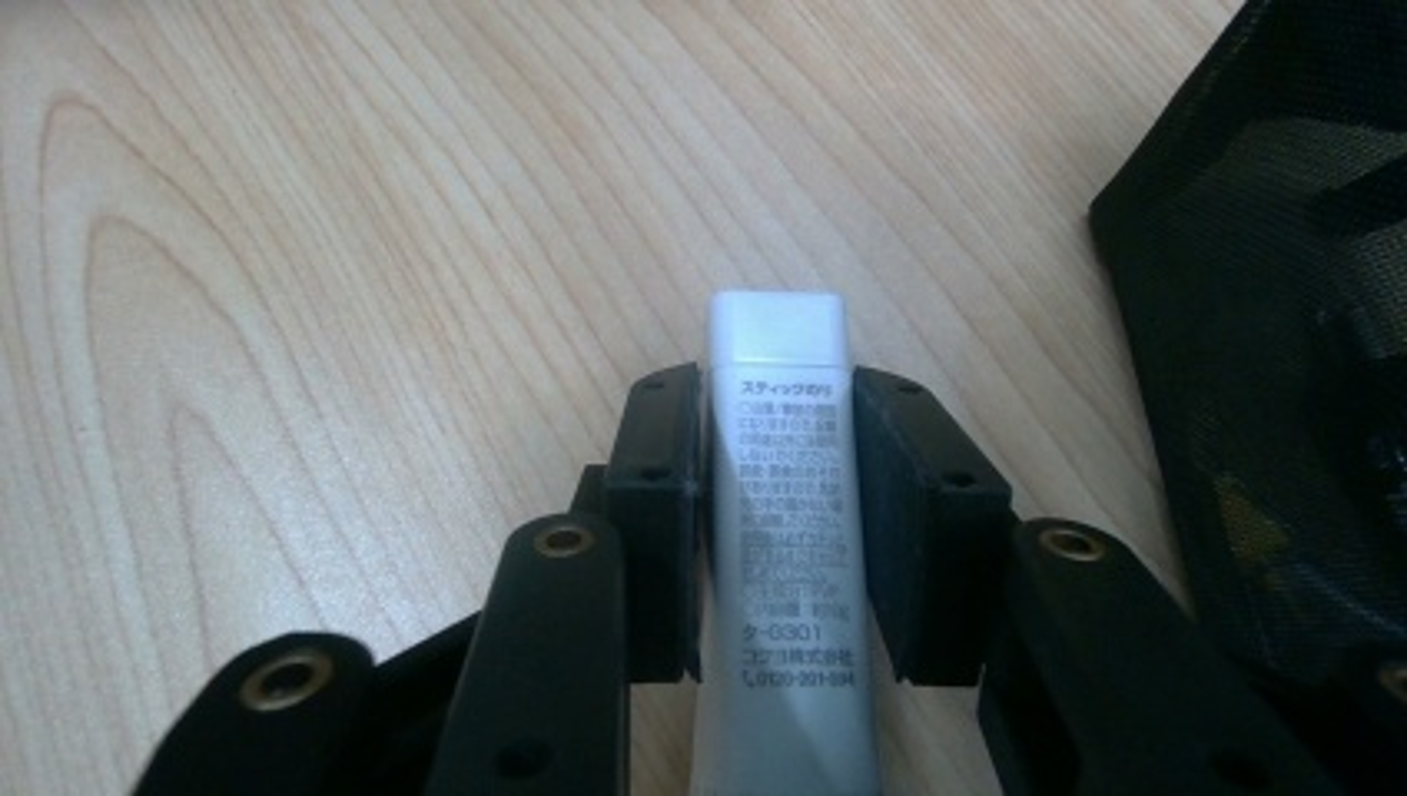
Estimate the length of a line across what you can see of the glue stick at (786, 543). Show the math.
Actual size ≈ 1.8 cm
Edge pixels: (715, 543), (861, 543)
Size in the image = 861 - 715 = 146 px
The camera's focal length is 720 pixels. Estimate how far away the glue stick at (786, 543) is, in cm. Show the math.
Depth = focal length · actual size / size in the image = 720 · 1.8 / 146 = 8.9 cm
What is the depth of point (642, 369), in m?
0.116
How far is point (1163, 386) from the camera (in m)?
0.113
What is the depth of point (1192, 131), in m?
0.100
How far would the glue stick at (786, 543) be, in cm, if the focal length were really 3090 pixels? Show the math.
Depth = focal length · actual size / size in the image = 3090 · 1.8 / 146 = 38.1 cm
